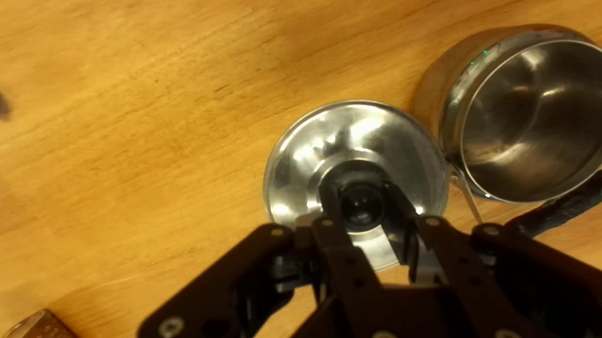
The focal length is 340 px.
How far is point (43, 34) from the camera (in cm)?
24.5
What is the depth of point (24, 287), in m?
0.320
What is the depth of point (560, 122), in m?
0.244
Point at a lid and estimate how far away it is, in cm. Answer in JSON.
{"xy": [354, 132], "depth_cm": 17.5}
